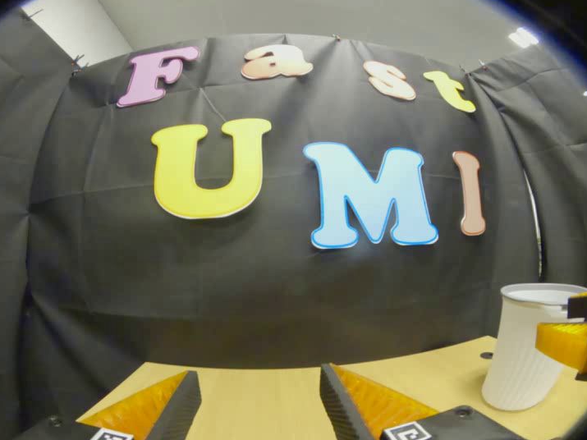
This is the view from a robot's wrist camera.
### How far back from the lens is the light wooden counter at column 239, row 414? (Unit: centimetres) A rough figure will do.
37 centimetres.

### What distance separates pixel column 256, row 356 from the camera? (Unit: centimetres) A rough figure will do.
59 centimetres.

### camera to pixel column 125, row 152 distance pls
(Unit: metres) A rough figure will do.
0.62 metres.

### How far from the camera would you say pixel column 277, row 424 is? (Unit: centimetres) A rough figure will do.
35 centimetres.

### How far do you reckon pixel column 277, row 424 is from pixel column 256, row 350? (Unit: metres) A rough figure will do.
0.26 metres.

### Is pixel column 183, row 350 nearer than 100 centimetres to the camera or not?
Yes.

